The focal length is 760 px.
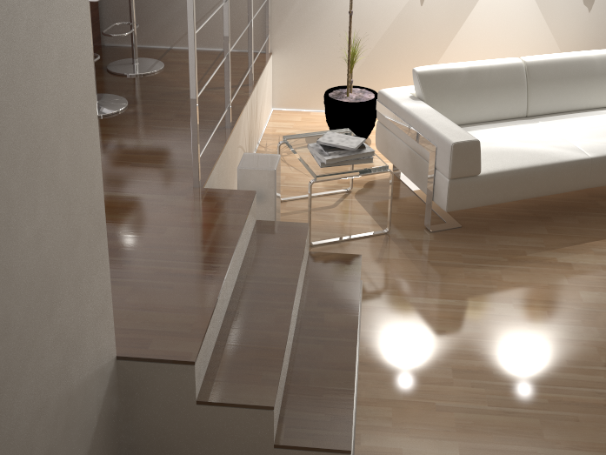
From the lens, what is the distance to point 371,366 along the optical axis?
319cm

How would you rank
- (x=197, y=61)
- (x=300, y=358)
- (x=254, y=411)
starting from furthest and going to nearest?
(x=197, y=61) → (x=300, y=358) → (x=254, y=411)

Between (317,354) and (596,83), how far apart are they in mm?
2802

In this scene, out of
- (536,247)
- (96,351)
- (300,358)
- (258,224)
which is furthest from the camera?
(536,247)

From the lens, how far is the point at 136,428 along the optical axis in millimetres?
2649

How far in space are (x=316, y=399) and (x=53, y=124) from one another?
143cm

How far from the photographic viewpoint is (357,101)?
16.5 ft

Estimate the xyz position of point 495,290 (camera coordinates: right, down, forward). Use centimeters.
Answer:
(91, 29, 368)

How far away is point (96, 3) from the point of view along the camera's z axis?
5390 mm

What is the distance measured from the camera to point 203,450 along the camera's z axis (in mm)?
2664

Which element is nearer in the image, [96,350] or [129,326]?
[96,350]

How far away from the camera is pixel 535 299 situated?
142 inches

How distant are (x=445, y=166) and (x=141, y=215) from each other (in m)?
1.53

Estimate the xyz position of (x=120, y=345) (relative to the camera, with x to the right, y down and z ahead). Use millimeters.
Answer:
(-585, 370, 2560)

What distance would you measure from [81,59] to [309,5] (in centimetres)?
364

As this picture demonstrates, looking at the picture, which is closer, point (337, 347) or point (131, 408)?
point (131, 408)

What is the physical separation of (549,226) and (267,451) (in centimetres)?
227

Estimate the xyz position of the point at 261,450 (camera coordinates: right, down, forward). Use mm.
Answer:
(-134, 709, 2639)

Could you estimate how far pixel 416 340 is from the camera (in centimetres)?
334

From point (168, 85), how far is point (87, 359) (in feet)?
9.53

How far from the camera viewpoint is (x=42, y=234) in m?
1.85

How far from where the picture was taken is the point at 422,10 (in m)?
5.29

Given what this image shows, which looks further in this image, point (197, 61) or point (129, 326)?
point (197, 61)
